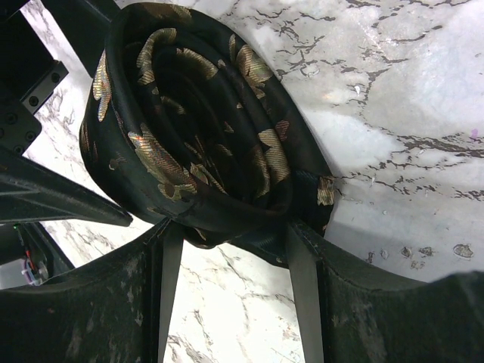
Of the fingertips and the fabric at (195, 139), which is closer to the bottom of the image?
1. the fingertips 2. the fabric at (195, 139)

1

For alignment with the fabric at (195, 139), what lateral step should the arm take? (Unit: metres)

0.016 metres to the left.

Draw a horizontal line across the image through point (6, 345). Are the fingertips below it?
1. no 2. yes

1

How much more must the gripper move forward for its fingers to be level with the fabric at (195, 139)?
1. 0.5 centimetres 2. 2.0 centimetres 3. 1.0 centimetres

2

